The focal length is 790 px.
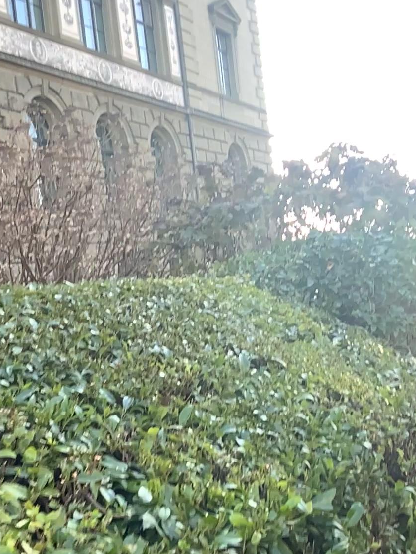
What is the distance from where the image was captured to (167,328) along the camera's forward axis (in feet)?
10.5

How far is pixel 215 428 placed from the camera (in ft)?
7.63

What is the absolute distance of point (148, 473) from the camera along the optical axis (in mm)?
1943

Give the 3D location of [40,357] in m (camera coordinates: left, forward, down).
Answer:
(0.52, 2.46, 0.25)

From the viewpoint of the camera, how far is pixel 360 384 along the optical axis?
10.5 feet

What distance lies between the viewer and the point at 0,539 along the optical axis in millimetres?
1525

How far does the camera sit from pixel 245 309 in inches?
144

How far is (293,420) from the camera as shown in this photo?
254 centimetres

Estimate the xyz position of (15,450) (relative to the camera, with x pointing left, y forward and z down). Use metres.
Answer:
(0.46, 1.86, 0.41)

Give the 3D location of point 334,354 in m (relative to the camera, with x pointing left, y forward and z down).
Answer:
(-0.55, 3.42, 0.34)

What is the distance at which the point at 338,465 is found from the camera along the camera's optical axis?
7.86 ft

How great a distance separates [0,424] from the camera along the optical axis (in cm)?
194
